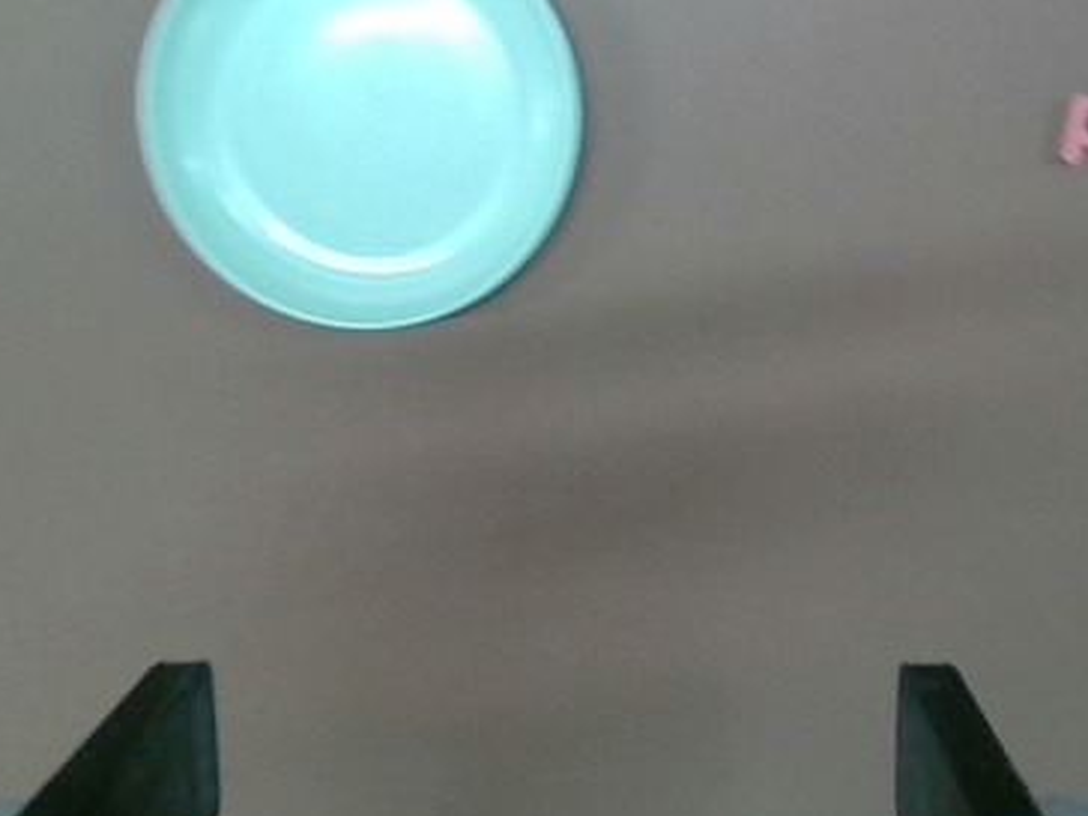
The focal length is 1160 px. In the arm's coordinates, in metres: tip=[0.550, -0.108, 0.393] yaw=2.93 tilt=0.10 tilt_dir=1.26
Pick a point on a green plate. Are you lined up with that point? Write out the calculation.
Green plate: pixel (360, 94)
Going straight down, the gripper lands at: (618, 227)
Offset right in the picture ≈ -0.120 m
Offset up in the picture ≈ 0.066 m
Picture right, in the arm's axes = (cos(yaw), sin(yaw)) = (cos(2.93), sin(2.93)) = (-0.978, 0.210)
Picture up, in the arm's axes = (-sin(yaw), cos(yaw)) = (-0.210, -0.978)
Move = offset right · picture right + offset up · picture up = -0.120 · (-0.978, 0.210) + 0.066 · (-0.210, -0.978) = (0.103, -0.090) m
Goal = tip + move = (0.550, -0.108) + (0.103, -0.090) = (0.653, -0.198) m
Distance to move = √(0.103² + (-0.090)²) = 0.137 m
Lined up (within 0.02 m)? 0.137 ≥ 0.02, so no
